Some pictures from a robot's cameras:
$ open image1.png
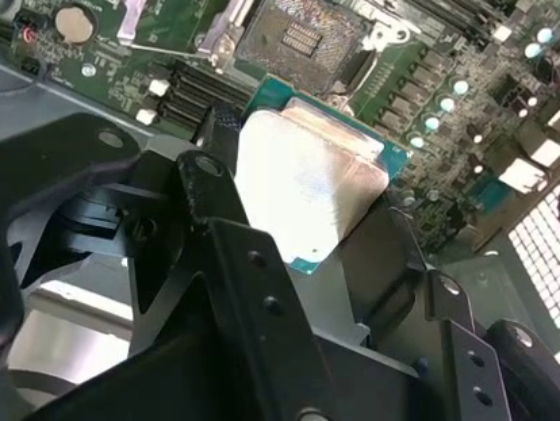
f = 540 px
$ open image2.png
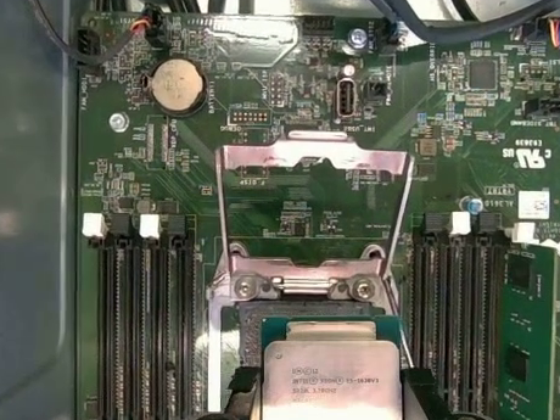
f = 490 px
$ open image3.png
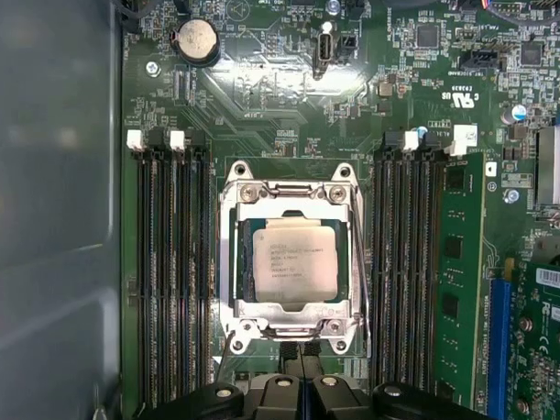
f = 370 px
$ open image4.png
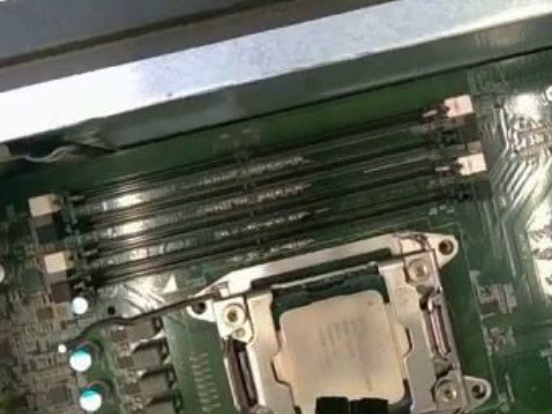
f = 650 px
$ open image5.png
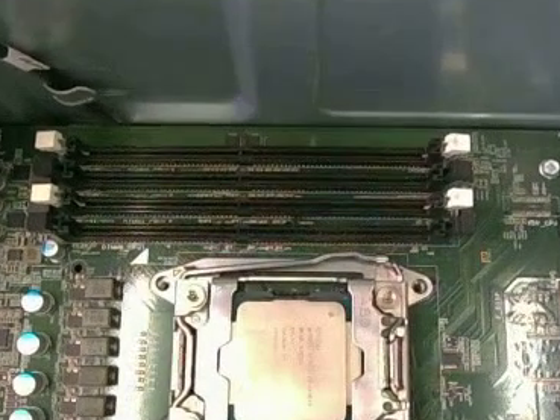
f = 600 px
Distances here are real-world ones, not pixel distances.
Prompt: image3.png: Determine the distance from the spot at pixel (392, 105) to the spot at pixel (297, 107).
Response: Approximately 2.0 in

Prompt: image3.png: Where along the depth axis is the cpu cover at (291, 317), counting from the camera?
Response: Approximately 7.4 in

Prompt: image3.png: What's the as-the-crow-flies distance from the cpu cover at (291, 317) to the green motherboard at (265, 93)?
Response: Approximately 4.6 in

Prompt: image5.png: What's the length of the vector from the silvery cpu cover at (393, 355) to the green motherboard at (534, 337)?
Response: Approximately 2.1 in

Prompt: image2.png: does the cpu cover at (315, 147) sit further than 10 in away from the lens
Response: No

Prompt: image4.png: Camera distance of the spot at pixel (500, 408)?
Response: Approximately 9.5 in

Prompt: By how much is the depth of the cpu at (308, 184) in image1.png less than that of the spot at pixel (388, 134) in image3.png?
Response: 1.3 in

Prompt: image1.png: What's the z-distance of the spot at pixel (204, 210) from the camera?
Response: Approximately 3.7 in

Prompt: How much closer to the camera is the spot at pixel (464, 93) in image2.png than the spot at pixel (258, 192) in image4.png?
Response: 1.8 in

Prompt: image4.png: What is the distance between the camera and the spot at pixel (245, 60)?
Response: Approximately 3.5 in

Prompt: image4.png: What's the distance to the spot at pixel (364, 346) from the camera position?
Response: Approximately 9.2 in

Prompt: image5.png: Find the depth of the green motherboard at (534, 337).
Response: Approximately 8.4 in

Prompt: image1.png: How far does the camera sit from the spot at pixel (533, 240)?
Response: Approximately 12.2 in

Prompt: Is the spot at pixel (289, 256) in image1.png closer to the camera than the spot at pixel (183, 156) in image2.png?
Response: Yes

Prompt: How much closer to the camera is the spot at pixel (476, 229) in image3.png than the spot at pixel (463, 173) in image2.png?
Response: 1.1 in

